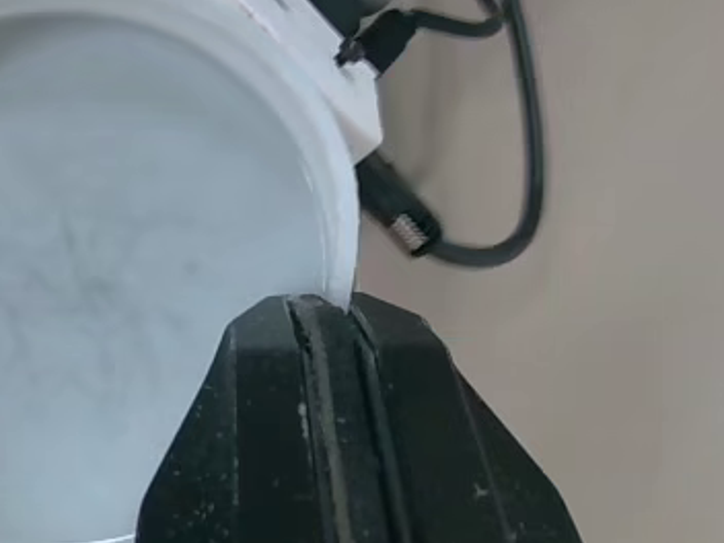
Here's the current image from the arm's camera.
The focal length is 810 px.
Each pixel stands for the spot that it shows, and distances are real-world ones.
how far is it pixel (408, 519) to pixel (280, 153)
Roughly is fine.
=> 6 cm
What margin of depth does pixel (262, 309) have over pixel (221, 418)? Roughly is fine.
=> 2 cm
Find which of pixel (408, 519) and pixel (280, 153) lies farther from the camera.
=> pixel (280, 153)
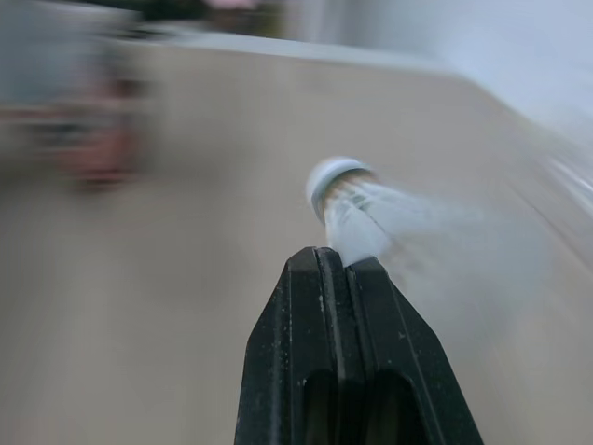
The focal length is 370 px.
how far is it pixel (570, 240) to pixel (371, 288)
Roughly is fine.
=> 36 cm
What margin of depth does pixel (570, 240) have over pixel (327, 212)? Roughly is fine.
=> 23 cm
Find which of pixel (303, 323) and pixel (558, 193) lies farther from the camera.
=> pixel (558, 193)
